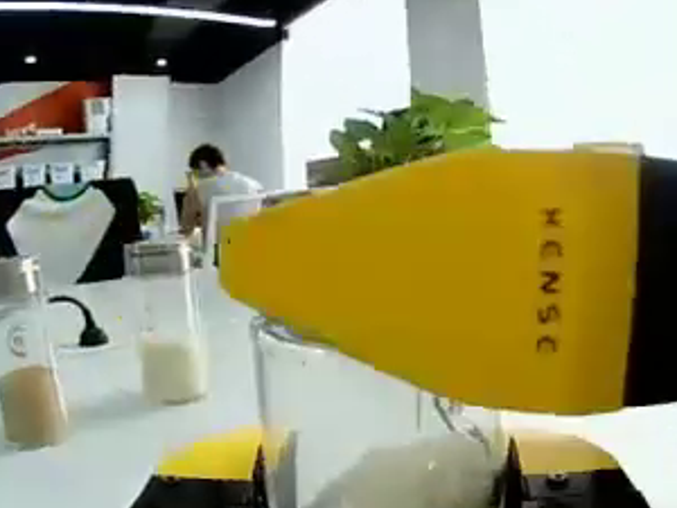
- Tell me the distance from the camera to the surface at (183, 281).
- roughly 0.34 m
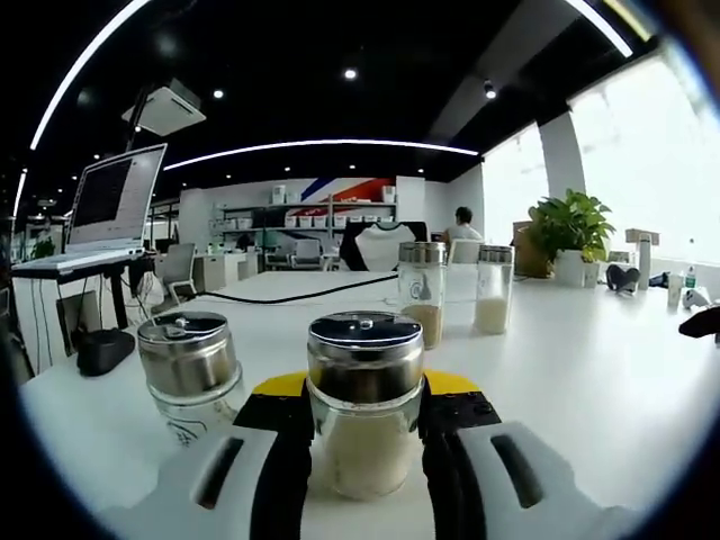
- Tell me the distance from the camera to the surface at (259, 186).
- roughly 4.83 m
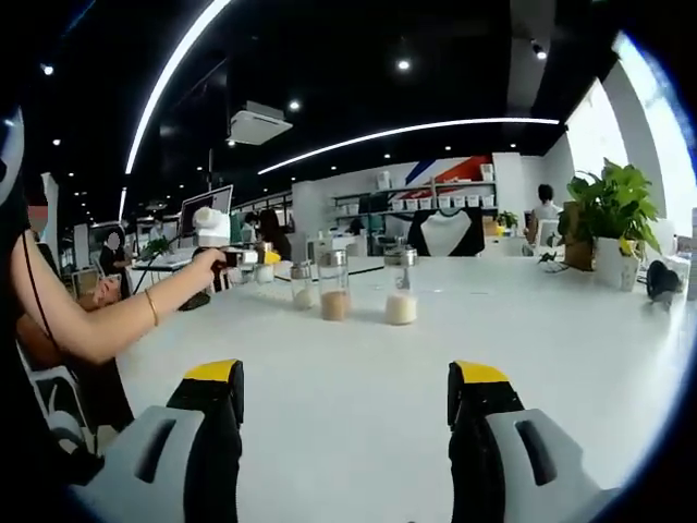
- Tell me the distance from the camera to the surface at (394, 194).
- roughly 5.23 m
